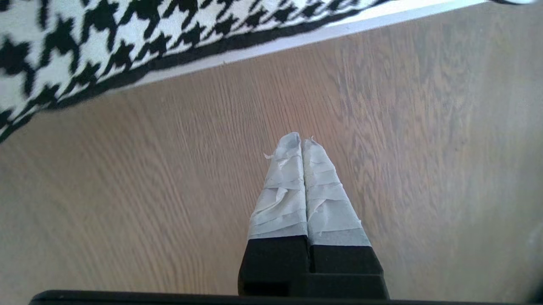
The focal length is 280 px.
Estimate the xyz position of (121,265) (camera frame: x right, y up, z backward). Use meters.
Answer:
(-0.170, -0.123, -0.309)

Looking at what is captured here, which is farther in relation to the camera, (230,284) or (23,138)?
(230,284)

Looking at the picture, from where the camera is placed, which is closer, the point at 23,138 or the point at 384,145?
the point at 23,138

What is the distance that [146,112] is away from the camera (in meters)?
0.292

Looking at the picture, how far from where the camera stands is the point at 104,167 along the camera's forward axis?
28.3 cm

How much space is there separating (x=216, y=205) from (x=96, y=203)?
5.15 inches

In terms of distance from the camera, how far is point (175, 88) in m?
0.302

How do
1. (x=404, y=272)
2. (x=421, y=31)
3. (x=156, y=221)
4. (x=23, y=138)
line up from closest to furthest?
(x=23, y=138), (x=156, y=221), (x=421, y=31), (x=404, y=272)

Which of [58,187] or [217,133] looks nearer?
[58,187]

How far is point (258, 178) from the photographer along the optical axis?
37.7cm

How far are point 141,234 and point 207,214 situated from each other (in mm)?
78

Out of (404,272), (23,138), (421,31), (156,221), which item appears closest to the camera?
(23,138)

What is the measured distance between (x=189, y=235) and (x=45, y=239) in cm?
14.2

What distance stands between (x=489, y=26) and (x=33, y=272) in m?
0.844

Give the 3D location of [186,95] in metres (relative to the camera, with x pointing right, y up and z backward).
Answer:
(-0.096, 0.069, -0.309)

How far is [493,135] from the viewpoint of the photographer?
2.233 ft

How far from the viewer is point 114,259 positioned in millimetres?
305

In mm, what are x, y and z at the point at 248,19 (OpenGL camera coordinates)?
(-14, 81, -162)

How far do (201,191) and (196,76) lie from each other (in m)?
0.137

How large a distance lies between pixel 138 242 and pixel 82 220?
62mm

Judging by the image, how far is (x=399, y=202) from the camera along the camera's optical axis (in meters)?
0.546

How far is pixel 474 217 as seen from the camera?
0.725m

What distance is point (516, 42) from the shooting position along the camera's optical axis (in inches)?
25.06
